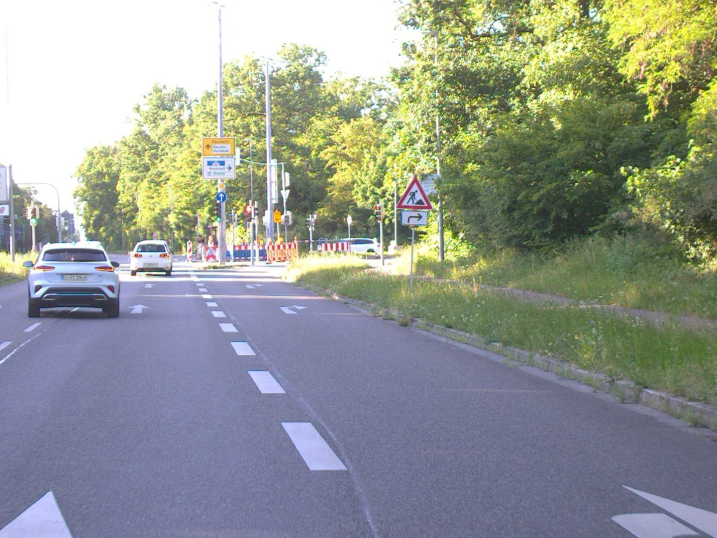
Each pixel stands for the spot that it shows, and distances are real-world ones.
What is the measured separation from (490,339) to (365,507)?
15907mm

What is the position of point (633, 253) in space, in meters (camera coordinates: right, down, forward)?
(6.31, -0.35, 39.60)

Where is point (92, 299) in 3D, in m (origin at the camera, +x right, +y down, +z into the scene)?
(-5.16, 0.58, 33.27)

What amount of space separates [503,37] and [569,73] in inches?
379

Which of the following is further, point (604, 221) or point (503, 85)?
point (503, 85)

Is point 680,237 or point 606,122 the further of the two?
point 606,122

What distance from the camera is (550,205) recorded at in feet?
166

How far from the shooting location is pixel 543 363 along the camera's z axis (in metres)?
21.7

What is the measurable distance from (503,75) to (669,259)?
2188 centimetres

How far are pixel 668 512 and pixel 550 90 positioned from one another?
51058 millimetres

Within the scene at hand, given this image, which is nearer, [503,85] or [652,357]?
[652,357]

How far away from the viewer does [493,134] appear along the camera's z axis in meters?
56.5

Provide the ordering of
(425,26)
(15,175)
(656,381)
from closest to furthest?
1. (656,381)
2. (425,26)
3. (15,175)

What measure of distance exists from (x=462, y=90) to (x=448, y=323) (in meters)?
30.7

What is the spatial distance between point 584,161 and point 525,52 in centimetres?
1041

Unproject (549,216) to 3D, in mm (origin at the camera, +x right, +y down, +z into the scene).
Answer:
(5598, -1515, 50587)

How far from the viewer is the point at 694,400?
51.5 feet

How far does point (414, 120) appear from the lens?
6682 centimetres

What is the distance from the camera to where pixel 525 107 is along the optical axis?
5964 cm

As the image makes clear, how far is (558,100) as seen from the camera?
5530cm

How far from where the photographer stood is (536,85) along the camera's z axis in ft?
194

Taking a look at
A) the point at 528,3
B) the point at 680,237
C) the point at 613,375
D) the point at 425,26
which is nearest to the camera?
the point at 613,375

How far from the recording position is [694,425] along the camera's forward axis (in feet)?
49.5
